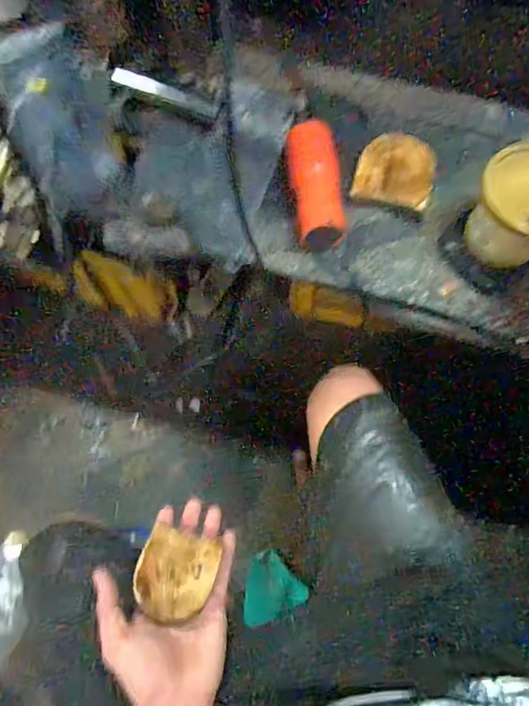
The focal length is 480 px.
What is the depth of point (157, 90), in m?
0.516
